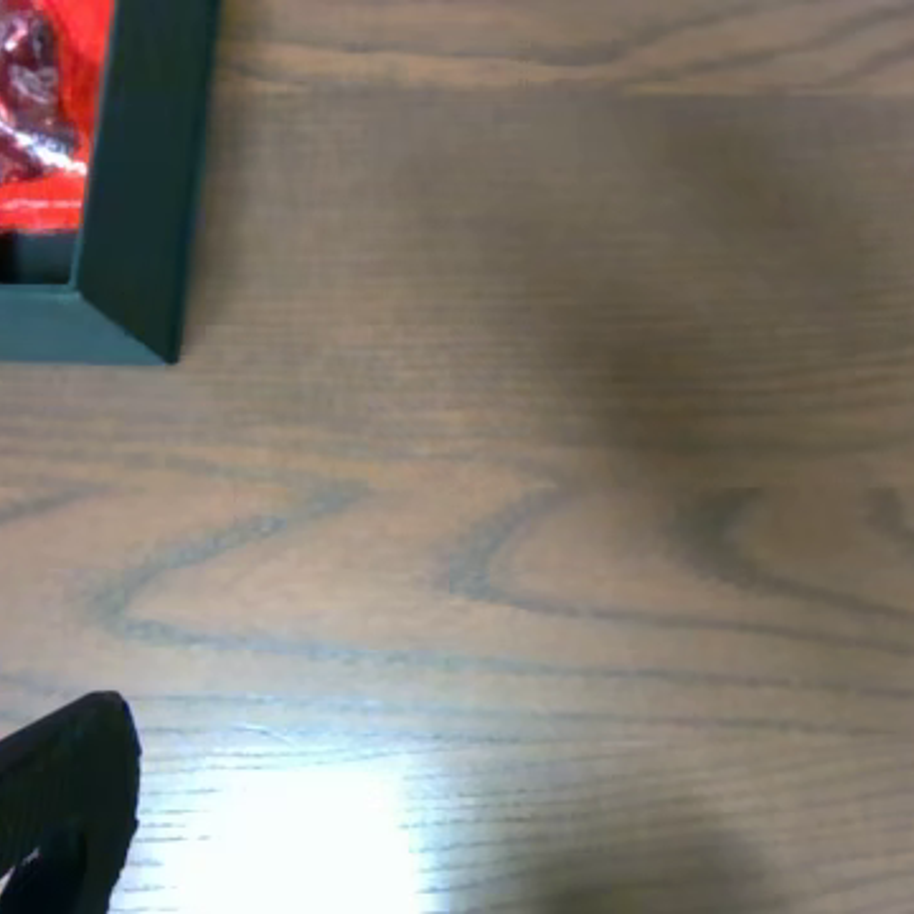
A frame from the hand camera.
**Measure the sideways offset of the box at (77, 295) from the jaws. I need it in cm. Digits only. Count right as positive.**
-13.7

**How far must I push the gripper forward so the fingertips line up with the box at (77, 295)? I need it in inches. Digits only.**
6.9

